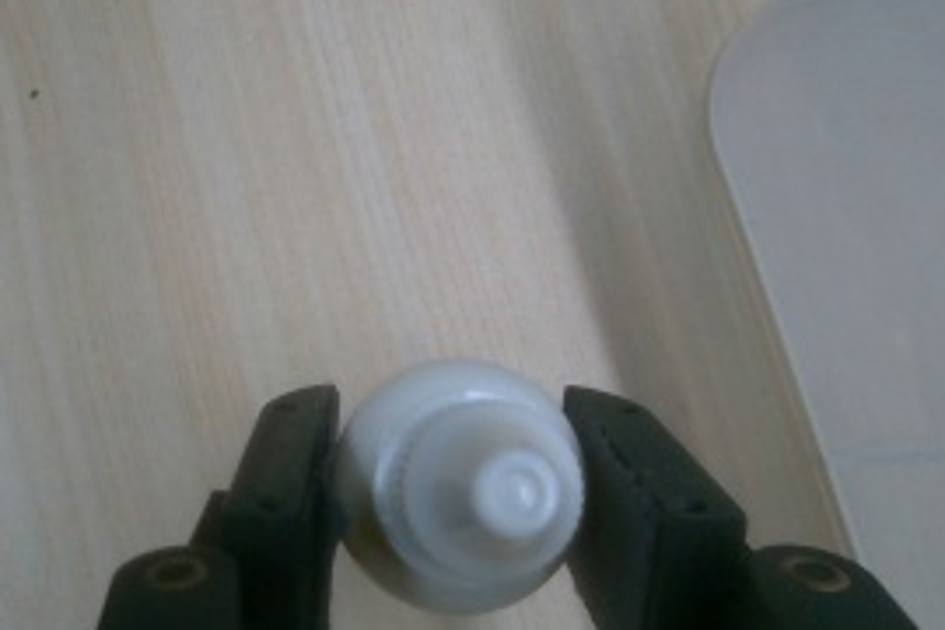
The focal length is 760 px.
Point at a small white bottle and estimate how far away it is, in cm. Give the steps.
Pixel: (463, 488)
Edges: (460, 362), (460, 614)
Size in the image = 614 - 362 = 252 px
True size ≈ 2.8 cm
Distance = focal length * true size / size in the image = 760 * 2.8 / 252 = 8.4 cm
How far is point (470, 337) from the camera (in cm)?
14.7
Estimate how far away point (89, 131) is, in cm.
14.7
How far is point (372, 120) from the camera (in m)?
0.151
